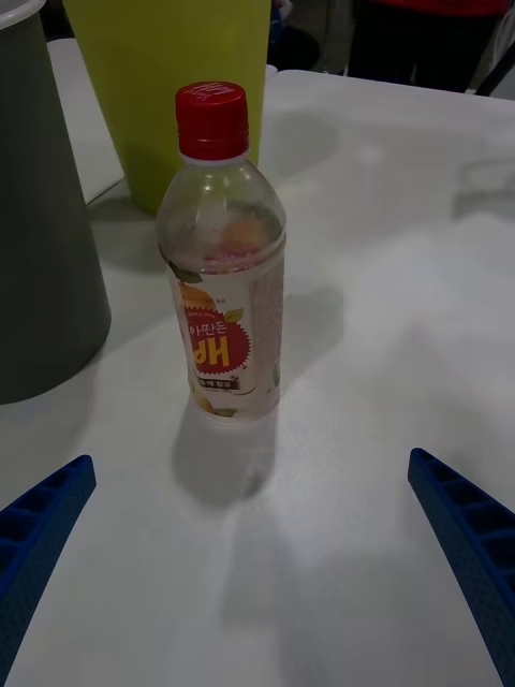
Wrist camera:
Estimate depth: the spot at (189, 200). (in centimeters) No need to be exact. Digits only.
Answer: 19
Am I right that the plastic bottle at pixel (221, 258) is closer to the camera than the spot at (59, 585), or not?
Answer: Yes.
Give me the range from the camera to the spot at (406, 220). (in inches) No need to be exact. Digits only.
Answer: 19
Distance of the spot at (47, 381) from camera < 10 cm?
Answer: No.
